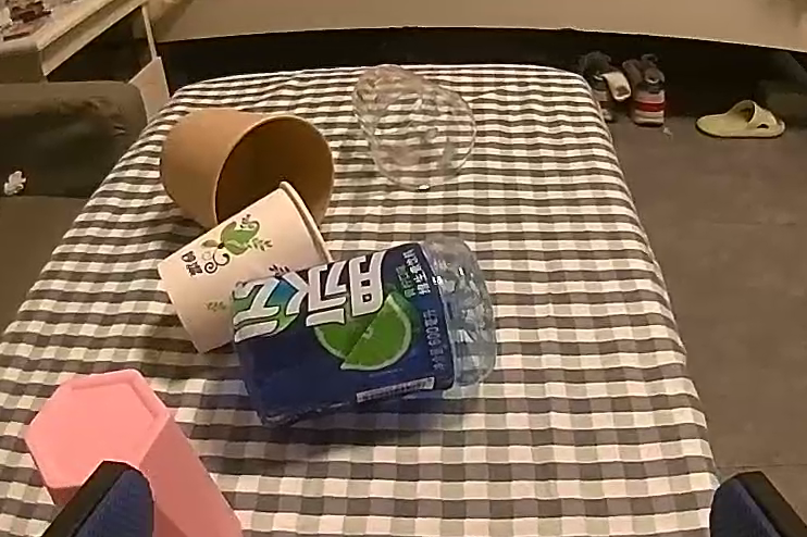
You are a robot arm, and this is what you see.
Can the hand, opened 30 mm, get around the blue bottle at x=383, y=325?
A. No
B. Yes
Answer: A
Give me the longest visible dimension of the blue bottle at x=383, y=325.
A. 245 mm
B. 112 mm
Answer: B
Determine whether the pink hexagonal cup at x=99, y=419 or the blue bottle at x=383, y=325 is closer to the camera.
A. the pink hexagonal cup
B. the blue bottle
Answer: A
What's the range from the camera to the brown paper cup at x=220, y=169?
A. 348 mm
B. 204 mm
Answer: A
